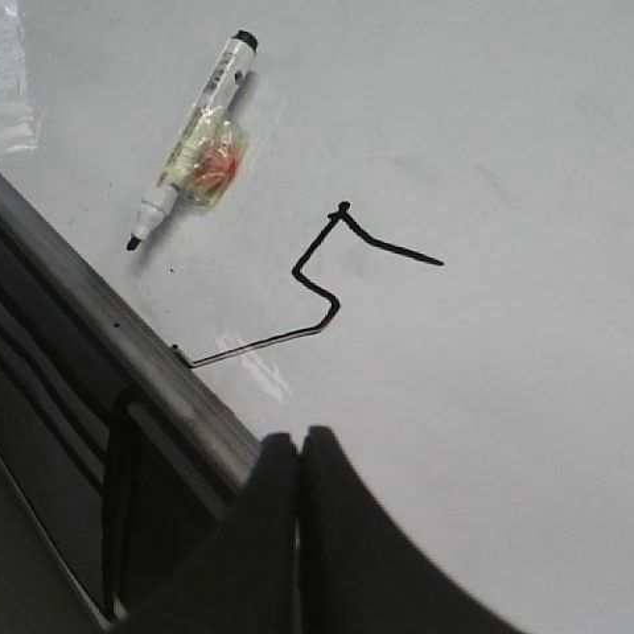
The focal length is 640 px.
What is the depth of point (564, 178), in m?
0.266
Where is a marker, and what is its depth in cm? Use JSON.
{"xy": [234, 65], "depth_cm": 35.4}
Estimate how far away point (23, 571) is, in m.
1.085
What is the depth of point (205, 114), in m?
0.339
